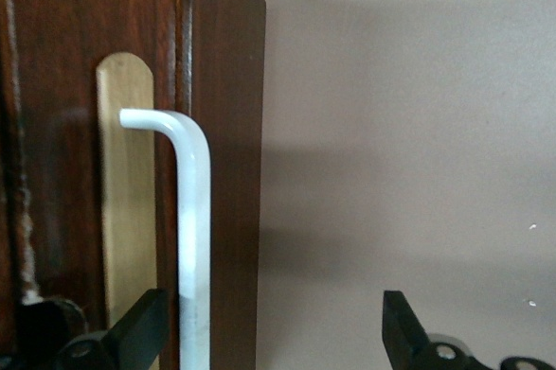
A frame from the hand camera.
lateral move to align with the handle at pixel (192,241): Left by 3 cm.
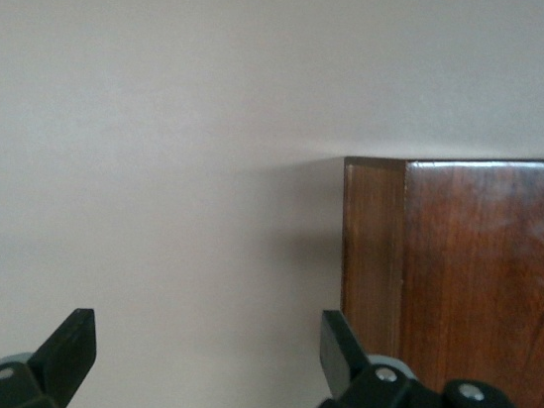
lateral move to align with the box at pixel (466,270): Right by 23 cm.
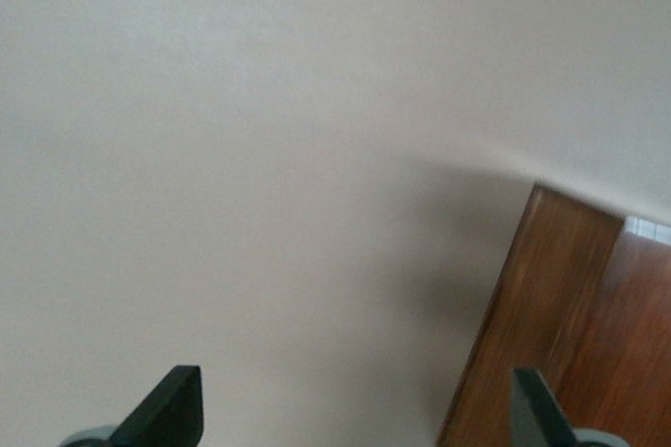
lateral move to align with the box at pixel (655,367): Right by 21 cm.
